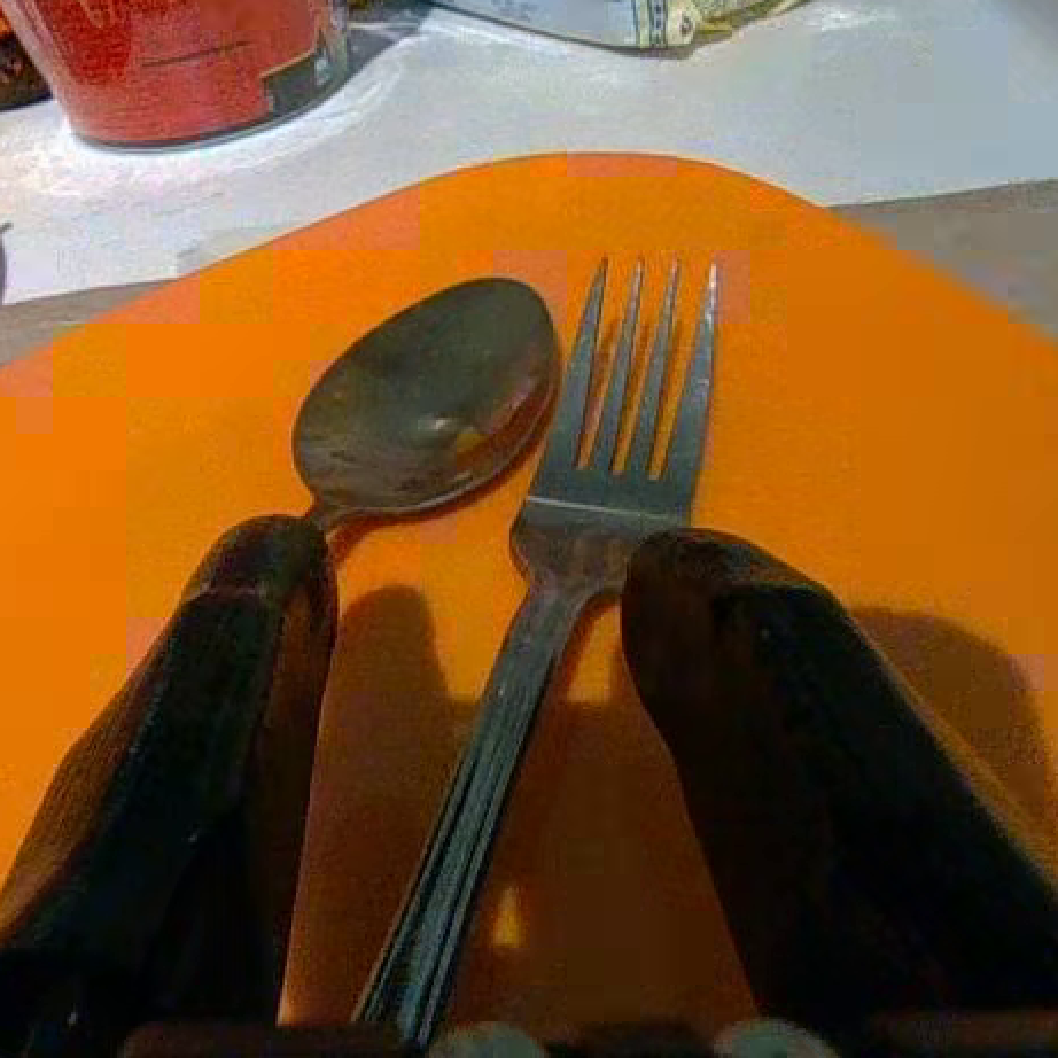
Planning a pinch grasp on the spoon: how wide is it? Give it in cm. 4.6 centimeters
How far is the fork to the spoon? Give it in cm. 2.9 centimeters
